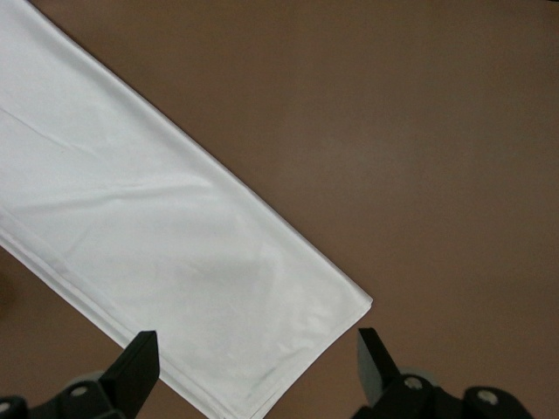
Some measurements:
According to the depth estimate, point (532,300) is 0.464 m from the camera.
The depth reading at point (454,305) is 0.466 m.
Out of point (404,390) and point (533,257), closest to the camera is point (404,390).
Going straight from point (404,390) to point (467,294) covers 0.430 m.
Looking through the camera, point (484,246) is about 0.455 m away.
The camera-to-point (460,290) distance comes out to 0.463 m.
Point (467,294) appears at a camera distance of 0.464 m.
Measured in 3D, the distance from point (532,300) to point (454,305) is 0.108 m.
